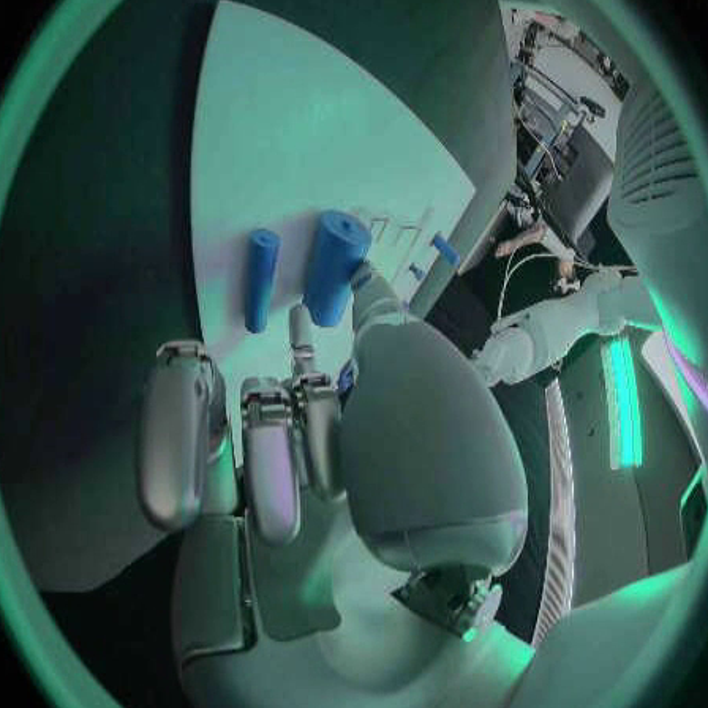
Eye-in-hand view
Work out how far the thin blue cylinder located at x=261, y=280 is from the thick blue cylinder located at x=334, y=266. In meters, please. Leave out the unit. 0.042
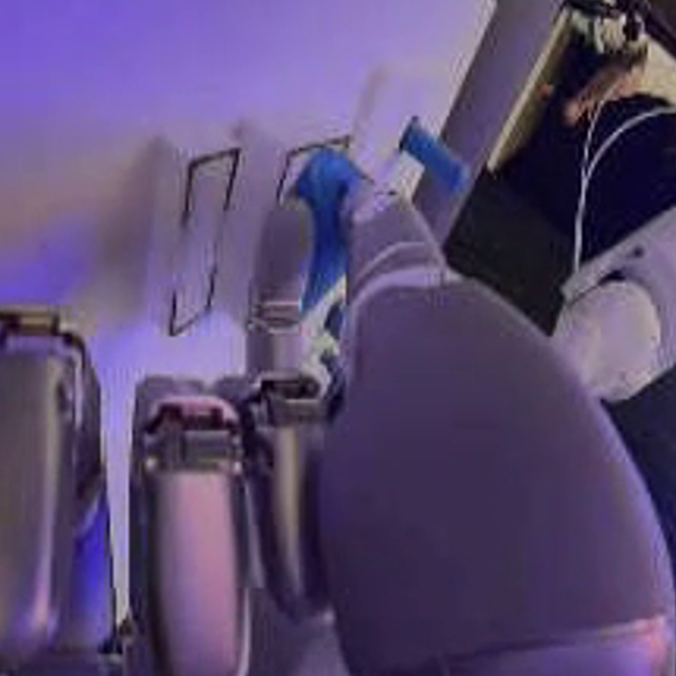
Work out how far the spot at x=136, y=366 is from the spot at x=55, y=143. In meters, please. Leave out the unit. 0.084
